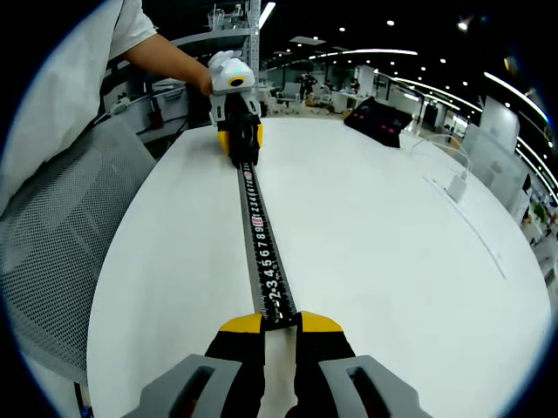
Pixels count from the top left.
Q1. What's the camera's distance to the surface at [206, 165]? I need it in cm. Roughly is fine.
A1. Roughly 31cm from the viewpoint.

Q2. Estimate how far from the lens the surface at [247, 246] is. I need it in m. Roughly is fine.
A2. The surface at [247, 246] sits about 0.17m away.

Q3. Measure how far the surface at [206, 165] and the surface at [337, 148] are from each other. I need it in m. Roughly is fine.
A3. approx 0.29m

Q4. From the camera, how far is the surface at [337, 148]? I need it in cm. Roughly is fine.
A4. That's 39cm.

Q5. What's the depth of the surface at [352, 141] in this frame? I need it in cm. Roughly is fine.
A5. Maybe 44cm.

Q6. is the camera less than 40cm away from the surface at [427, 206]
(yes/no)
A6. Yes

